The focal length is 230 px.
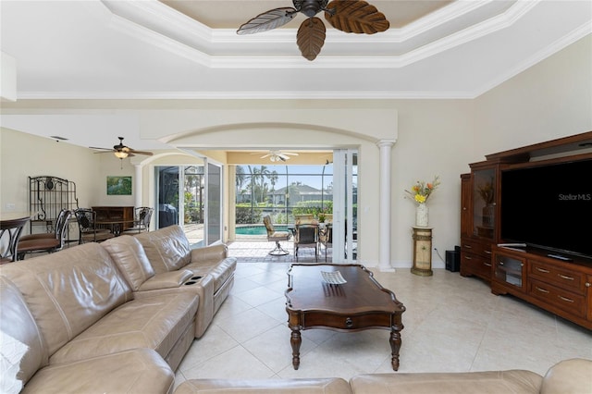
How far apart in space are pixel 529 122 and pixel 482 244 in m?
1.95

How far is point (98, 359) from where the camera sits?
1.26 metres

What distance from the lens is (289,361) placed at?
1.98m

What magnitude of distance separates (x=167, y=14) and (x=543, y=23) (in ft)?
14.6

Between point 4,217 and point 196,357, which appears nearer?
point 196,357

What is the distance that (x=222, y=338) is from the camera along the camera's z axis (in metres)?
2.29

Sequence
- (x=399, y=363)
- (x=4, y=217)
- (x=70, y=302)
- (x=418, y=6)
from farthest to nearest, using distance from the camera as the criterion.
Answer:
(x=4, y=217), (x=418, y=6), (x=399, y=363), (x=70, y=302)

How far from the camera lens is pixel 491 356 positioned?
2.04 meters

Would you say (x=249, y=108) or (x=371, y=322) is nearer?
(x=371, y=322)

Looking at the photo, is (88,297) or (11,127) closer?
(88,297)

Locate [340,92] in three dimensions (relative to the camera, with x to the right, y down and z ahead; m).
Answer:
(0.85, -1.97, 4.36)

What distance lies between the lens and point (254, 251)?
6234 mm

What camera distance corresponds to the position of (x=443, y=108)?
4461 mm

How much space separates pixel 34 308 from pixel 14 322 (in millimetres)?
211

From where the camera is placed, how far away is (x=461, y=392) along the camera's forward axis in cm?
108

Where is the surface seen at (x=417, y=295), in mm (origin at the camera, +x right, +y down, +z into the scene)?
(1716, 1390, 3252)

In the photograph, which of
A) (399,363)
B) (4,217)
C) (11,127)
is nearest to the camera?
(399,363)

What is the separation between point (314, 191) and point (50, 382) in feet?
29.6

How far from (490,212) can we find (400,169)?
157 cm

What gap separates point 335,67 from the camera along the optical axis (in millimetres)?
3568

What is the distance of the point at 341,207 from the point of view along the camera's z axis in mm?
4738

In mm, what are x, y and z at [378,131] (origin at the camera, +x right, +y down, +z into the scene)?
(1518, -1196, 4227)

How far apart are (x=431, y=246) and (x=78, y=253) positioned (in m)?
4.95
